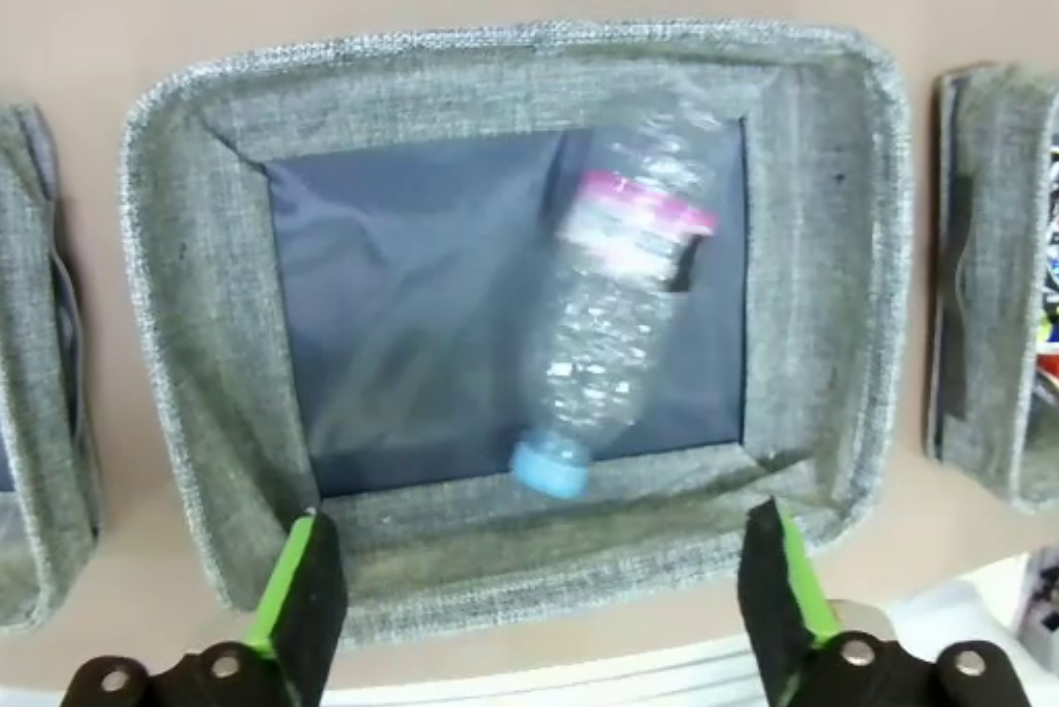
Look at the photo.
**What's the minimum gripper opening that fits around the blue cap? Tell me briefly.**
The estimated width of the blue cap is 35 mm.

**I want to know how far the blue cap is from the camera. Tell me briefly.**
Along the camera's viewing axis, the blue cap is 337 mm out.

